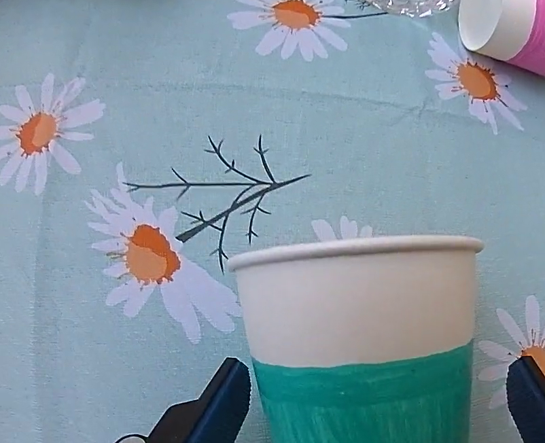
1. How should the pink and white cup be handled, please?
Please grip it gently so that its thin sides aren't crushed.
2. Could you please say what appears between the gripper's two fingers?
A white and green cup
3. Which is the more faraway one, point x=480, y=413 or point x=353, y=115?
point x=353, y=115
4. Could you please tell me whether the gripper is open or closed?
Open, with its fingers apart
